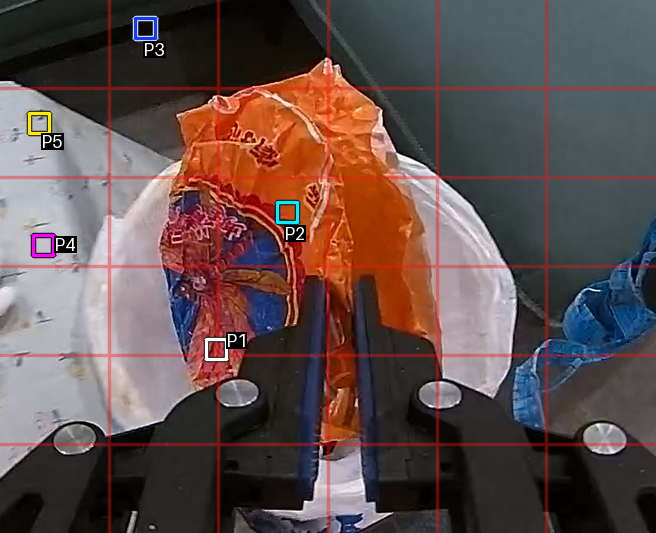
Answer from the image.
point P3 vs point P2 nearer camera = Point P2
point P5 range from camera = 14.8 inches
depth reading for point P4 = 12.9 inches
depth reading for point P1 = 6.3 inches
